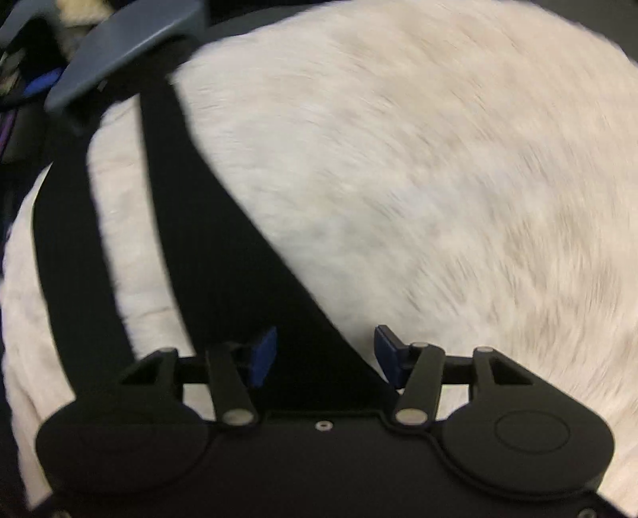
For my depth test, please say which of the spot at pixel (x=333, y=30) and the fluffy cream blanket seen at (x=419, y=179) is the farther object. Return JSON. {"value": "spot at pixel (x=333, y=30)"}
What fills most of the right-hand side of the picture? It is a fluffy, cream-coloured, fur-like piece of fabric.
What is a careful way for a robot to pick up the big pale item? Pinch a loose fold of it gently and lift slowly so the pile isn't pulled or snagged.
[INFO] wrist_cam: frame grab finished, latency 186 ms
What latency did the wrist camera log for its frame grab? The logged latency was 186 ms.
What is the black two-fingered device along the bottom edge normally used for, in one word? Gripping
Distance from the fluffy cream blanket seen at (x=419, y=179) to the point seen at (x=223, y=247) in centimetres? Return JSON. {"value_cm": 10.2}
